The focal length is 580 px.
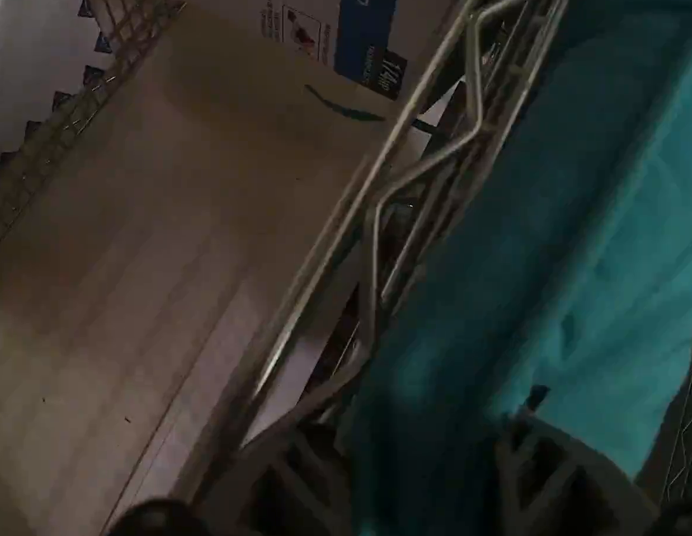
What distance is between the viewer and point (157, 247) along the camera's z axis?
0.647 metres

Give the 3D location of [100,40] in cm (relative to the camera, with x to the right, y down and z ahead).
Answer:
(-21.5, -19.5, 49.1)

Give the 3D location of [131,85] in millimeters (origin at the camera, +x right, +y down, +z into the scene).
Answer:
(-261, -218, 689)

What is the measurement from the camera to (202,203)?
663mm

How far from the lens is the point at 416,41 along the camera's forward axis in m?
0.387

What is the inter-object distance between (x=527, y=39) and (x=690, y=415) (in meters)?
0.574

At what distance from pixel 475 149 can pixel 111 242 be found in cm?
58.7

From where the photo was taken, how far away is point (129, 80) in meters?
0.690

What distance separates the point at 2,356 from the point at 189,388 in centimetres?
20.0

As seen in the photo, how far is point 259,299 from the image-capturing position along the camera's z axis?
0.640 meters

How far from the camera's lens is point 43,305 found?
620mm

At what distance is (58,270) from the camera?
0.631 meters

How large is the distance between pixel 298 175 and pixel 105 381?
1.009 feet

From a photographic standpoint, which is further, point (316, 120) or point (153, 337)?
point (316, 120)

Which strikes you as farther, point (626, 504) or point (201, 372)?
point (201, 372)

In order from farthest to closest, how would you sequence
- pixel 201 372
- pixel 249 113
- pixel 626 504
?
pixel 249 113 > pixel 201 372 > pixel 626 504

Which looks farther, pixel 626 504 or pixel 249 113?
pixel 249 113

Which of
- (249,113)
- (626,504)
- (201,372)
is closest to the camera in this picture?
(626,504)

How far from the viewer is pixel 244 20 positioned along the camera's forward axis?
45.8 cm

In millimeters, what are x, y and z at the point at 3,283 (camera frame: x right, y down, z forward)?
(-371, 17, 622)

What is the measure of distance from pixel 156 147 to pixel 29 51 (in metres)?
0.256

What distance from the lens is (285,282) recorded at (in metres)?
0.647

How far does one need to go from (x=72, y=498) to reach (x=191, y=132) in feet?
1.360
